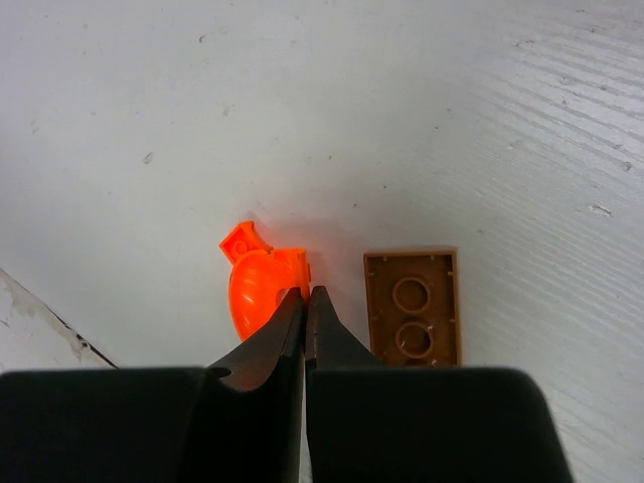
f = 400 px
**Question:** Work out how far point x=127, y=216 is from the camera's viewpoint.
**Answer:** 200 millimeters.

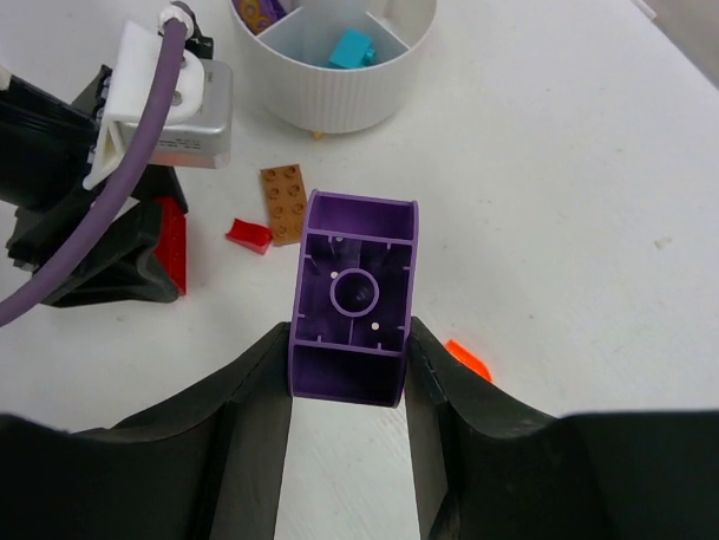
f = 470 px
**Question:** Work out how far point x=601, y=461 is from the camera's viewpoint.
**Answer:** 31 millimeters.

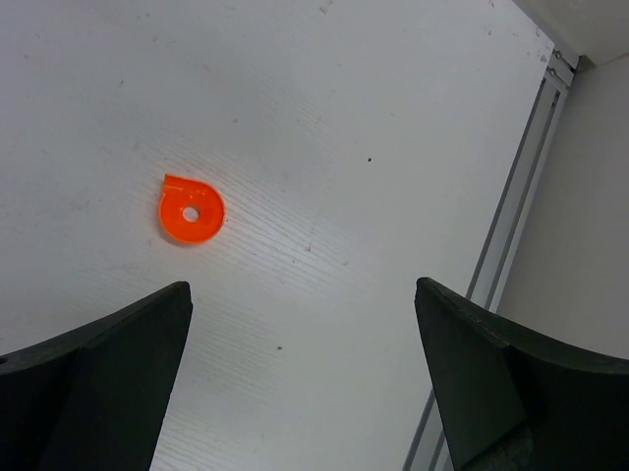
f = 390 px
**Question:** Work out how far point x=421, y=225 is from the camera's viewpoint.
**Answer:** 386 millimeters.

